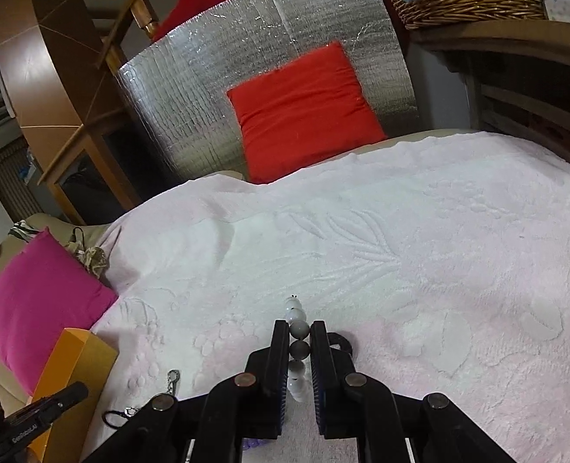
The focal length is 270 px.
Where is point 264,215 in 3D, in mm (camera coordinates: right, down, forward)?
(-37, -29, 488)

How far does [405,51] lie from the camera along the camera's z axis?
2.298ft

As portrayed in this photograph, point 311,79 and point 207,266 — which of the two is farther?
point 311,79

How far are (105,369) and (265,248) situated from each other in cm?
32.8

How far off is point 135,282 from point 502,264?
2.306 ft

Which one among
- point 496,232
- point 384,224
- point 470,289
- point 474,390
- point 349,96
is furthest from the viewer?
point 349,96

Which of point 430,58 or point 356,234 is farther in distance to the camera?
point 430,58

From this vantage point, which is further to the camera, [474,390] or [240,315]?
[240,315]

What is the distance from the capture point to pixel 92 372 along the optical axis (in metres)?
0.29

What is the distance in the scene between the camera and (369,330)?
214 mm

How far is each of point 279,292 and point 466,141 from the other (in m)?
0.45

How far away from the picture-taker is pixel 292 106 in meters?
0.72

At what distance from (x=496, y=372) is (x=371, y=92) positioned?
2.895ft

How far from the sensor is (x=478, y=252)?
22.5 cm

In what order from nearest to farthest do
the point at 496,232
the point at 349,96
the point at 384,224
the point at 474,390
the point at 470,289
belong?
the point at 474,390
the point at 470,289
the point at 496,232
the point at 384,224
the point at 349,96

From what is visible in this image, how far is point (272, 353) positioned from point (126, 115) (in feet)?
3.77

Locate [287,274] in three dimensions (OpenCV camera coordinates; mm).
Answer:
(3, 53, 326)

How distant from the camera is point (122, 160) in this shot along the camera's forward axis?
0.86 meters

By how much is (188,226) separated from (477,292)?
1.740 ft

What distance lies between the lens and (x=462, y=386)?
14.0 centimetres

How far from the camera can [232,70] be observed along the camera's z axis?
78.9cm

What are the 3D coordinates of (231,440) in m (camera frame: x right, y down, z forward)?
(-0.014, 0.051, 0.050)

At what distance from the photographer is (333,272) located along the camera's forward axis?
0.29m
